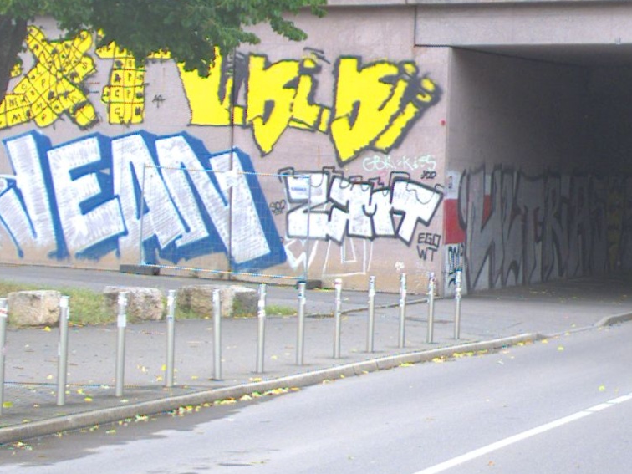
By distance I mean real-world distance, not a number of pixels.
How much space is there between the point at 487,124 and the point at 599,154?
10790 millimetres

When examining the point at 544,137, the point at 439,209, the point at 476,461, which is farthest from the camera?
the point at 544,137

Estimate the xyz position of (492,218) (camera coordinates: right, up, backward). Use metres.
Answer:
(3.22, 0.34, -52.17)

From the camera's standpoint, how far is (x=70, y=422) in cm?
2236

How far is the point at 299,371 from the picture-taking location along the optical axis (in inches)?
1181

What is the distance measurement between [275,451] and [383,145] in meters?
30.9

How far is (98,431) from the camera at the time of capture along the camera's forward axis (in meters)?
22.7

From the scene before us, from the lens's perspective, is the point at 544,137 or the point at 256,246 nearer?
the point at 256,246

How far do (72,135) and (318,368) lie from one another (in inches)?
962

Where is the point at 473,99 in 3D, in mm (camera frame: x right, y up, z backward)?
(2785, 2402, -50615)

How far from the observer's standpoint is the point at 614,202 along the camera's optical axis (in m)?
63.8

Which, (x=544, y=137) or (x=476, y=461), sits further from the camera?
(x=544, y=137)

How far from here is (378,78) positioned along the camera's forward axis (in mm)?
51455

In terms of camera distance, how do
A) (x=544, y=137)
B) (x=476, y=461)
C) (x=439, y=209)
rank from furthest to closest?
1. (x=544, y=137)
2. (x=439, y=209)
3. (x=476, y=461)

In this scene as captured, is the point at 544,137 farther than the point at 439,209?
Yes

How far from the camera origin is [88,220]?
5411 cm

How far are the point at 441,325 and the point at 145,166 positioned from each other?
13575mm

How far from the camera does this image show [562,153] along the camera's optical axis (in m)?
58.3

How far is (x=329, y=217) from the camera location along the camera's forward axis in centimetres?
5191

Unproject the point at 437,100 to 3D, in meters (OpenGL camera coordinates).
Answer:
(2.15, 2.41, -50.78)

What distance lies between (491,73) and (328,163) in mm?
3386

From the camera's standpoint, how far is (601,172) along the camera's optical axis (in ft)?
205

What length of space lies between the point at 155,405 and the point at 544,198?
107 ft
